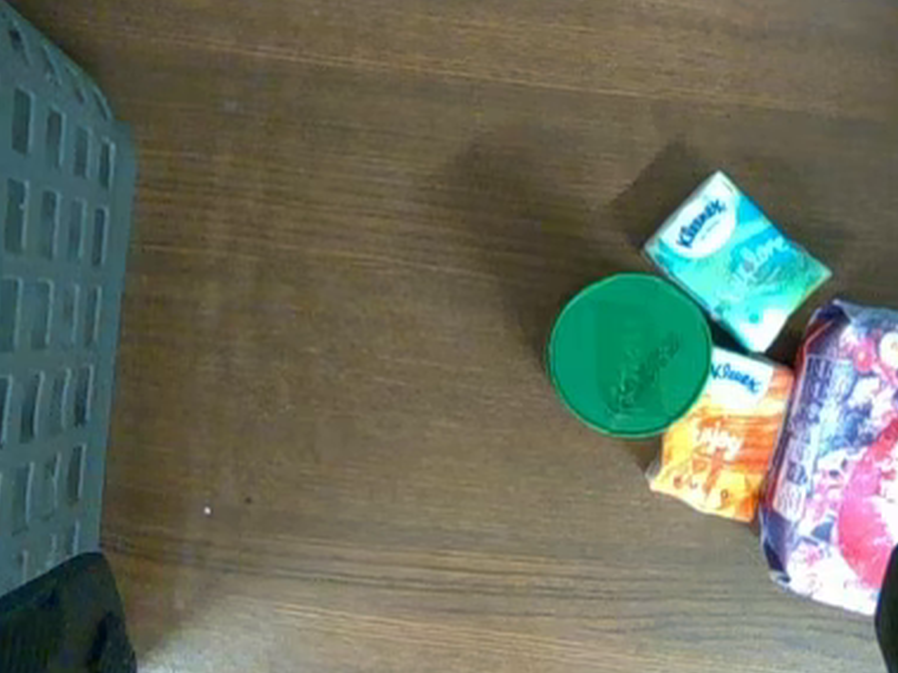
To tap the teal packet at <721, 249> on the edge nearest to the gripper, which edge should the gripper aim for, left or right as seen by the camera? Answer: Left.
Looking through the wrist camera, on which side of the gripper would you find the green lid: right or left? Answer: Right.
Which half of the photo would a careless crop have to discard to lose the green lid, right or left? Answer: Right.
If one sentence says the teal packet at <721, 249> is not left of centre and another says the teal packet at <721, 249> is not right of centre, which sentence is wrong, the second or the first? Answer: The second.
